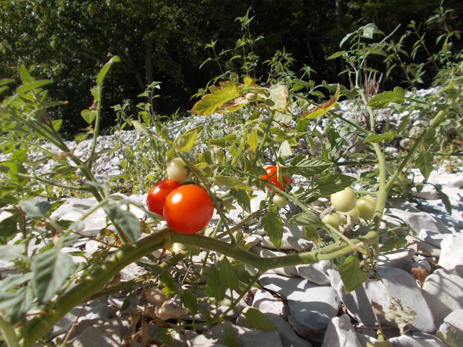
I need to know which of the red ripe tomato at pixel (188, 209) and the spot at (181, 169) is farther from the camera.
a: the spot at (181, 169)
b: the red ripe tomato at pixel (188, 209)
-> a
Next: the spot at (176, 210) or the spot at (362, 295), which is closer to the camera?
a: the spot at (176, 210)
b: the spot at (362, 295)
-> a
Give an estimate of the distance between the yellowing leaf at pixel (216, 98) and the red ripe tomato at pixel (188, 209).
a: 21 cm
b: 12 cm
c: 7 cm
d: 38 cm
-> c
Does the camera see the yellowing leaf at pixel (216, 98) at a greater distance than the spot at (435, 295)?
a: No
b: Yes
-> a
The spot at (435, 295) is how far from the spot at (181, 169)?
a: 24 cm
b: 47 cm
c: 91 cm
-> a
